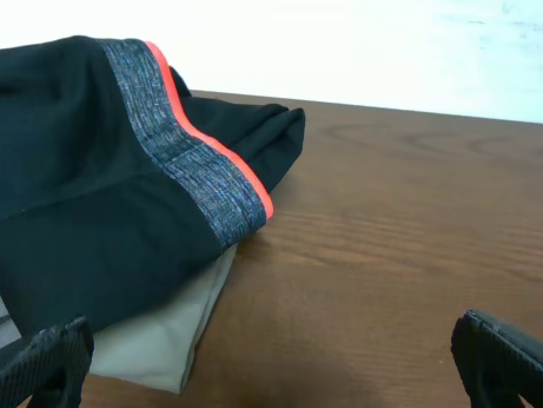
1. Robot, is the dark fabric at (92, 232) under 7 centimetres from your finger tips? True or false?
False.
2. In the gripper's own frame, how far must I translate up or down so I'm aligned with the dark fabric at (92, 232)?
Down 2.9 centimetres.
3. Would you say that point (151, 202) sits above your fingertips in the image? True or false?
True.
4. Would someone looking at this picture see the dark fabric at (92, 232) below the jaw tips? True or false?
False.
